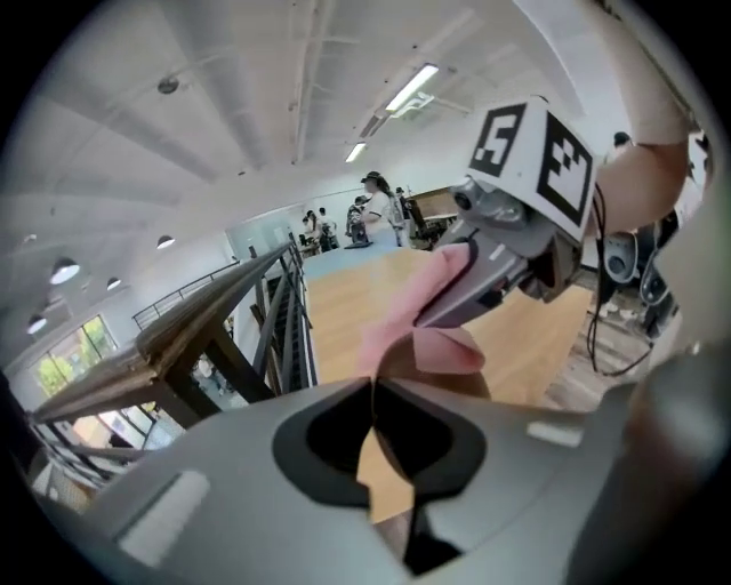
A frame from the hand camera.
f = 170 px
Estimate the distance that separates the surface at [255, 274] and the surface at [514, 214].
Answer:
Approx. 73.8 cm
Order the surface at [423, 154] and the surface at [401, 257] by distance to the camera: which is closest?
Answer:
The surface at [401, 257]
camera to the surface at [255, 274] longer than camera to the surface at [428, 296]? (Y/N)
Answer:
Y
